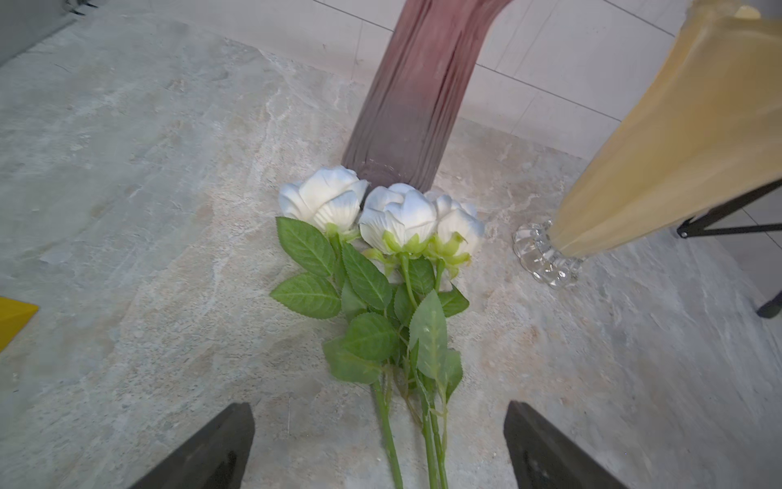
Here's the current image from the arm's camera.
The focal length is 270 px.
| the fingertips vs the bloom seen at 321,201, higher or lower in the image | lower |
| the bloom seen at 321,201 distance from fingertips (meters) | 0.162 |
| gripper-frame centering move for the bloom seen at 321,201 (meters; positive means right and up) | [-0.048, 0.024] |
